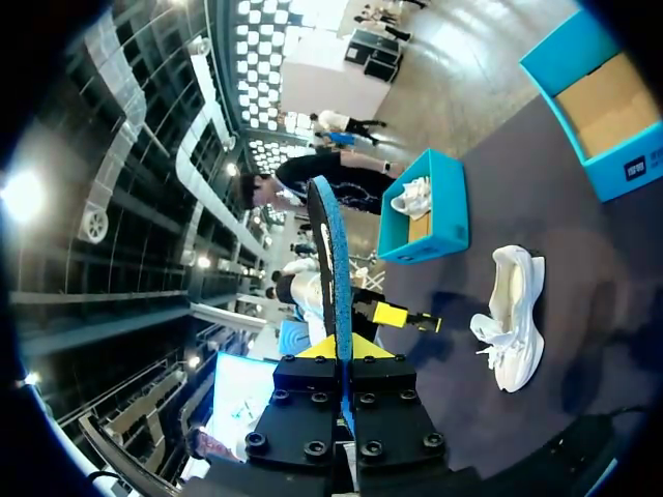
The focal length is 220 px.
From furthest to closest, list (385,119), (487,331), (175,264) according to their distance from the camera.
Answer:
(175,264) > (385,119) > (487,331)

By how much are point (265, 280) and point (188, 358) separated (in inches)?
156.19

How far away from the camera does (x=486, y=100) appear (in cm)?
129.3

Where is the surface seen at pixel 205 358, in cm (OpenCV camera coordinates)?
(-475.3, 353.1, 564.0)

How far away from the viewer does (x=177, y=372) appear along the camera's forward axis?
435.9cm

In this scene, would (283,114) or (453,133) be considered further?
(283,114)

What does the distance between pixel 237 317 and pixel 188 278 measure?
2.073m

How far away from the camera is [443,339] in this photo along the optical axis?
1.881 ft

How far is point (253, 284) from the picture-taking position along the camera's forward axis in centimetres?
730.1

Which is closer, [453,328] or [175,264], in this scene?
[453,328]

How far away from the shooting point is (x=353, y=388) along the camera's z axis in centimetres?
7.5

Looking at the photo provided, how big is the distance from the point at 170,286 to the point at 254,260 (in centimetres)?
326.6

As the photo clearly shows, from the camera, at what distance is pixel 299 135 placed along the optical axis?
6404 mm

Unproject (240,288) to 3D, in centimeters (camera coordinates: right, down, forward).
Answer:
(-378.6, 122.0, 714.7)

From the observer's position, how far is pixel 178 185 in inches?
165.35

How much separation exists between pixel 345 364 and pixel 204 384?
8.363 metres

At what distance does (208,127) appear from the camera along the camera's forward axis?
14.679 ft

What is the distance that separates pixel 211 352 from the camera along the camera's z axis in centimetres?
581.5

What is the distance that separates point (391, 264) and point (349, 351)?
3.273ft

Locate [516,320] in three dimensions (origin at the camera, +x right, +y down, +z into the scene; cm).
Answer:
(28.4, 11.0, 27.0)

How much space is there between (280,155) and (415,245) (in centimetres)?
768.9

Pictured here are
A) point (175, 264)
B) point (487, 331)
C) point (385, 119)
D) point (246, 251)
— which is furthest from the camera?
point (246, 251)

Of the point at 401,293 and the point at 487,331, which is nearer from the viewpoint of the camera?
the point at 487,331
